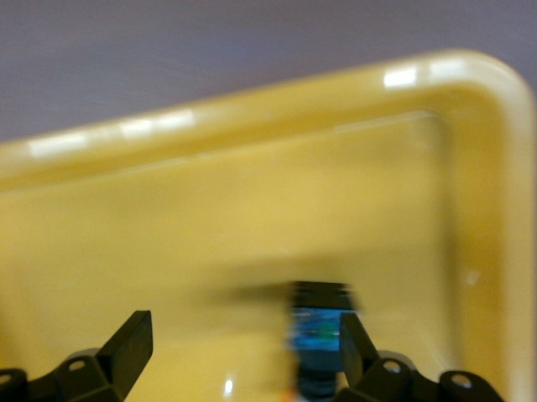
- Tell me the gap between the fingertips and the yellow tray @ (381, 177).
- 4.1 inches
